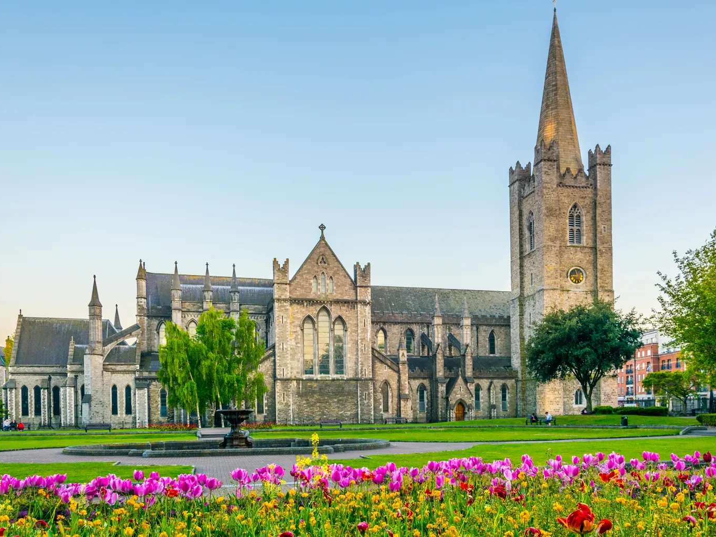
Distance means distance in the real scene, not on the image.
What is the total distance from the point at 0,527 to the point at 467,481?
5.32 metres

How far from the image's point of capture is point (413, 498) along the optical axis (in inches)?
357

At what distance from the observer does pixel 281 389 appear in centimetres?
6400

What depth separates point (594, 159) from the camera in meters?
72.0

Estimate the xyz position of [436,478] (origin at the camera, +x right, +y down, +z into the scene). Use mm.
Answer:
(953, 2568, 8980)

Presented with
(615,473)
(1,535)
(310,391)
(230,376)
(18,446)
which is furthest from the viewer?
(310,391)

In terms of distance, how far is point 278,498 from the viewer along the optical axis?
360 inches

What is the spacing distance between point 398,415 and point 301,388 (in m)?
9.41

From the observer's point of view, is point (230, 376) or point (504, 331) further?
point (504, 331)

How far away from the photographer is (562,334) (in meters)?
59.4

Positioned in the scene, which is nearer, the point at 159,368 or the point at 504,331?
the point at 159,368

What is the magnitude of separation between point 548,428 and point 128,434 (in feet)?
87.8

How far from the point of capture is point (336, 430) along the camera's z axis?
162ft

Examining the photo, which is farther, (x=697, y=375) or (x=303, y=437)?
(x=697, y=375)

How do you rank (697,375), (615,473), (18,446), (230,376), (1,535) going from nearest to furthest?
(1,535) → (615,473) → (18,446) → (230,376) → (697,375)

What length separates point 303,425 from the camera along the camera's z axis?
61.9m

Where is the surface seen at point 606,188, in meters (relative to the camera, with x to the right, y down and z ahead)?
(24.18, -7.81, 71.31)

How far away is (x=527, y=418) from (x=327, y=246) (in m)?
23.1

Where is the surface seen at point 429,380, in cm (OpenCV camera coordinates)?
(702, 1097, 7191)

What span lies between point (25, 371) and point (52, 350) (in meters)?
3.78

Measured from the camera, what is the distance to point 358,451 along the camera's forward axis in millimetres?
27611

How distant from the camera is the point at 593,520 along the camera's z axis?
4.39m

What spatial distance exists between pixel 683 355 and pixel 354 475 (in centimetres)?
5089
